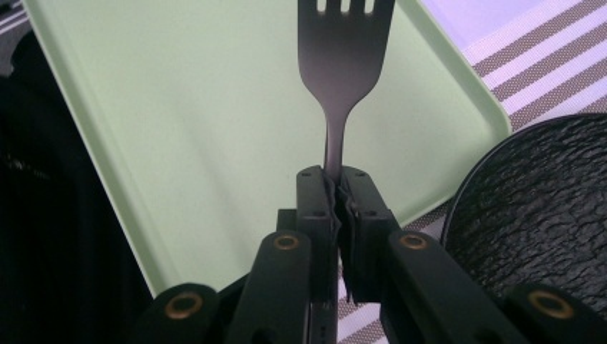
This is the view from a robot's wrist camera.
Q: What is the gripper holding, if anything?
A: A dark grey fork
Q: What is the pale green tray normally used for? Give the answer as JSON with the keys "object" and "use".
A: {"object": "tray", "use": "carrying or serving food and dishes"}
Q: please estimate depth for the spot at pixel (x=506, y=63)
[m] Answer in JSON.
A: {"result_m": 0.232}
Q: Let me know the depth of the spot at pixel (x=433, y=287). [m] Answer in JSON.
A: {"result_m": 0.055}
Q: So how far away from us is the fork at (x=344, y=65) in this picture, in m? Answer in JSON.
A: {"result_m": 0.094}
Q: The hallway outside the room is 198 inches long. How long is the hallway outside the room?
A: 198 inches
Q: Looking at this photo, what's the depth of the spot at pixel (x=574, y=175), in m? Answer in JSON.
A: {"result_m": 0.201}
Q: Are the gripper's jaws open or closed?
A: The gripper's jaws are closed.
